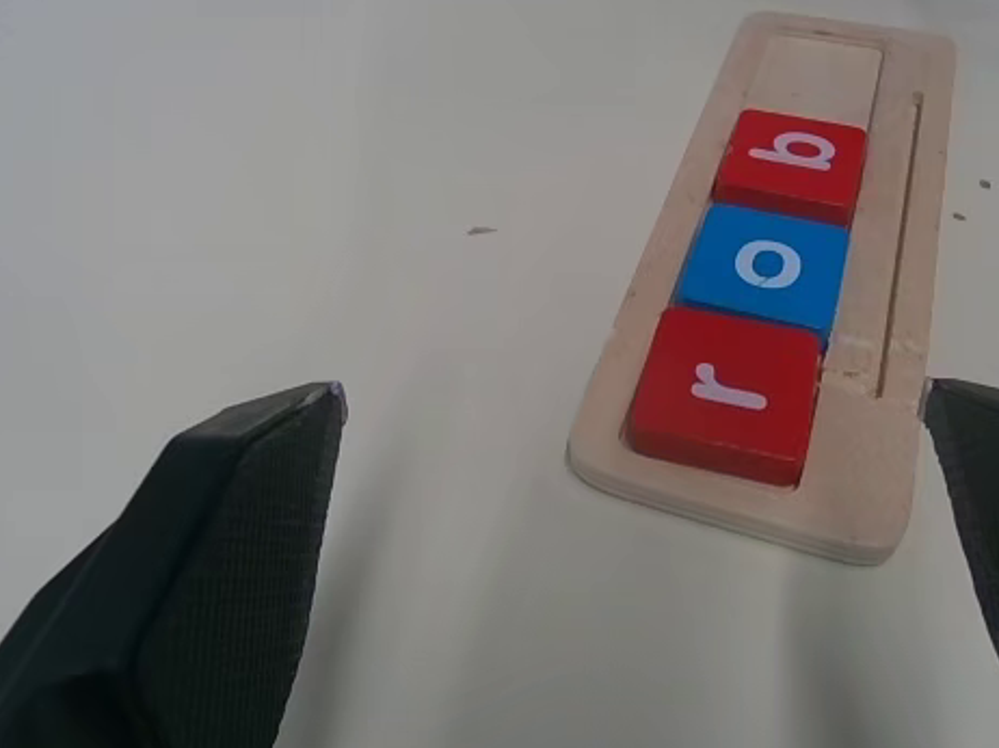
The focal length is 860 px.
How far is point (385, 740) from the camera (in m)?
0.14
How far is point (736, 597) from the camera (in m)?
0.15
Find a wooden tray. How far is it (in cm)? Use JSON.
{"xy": [911, 461], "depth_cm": 16.2}
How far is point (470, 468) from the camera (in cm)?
16.9
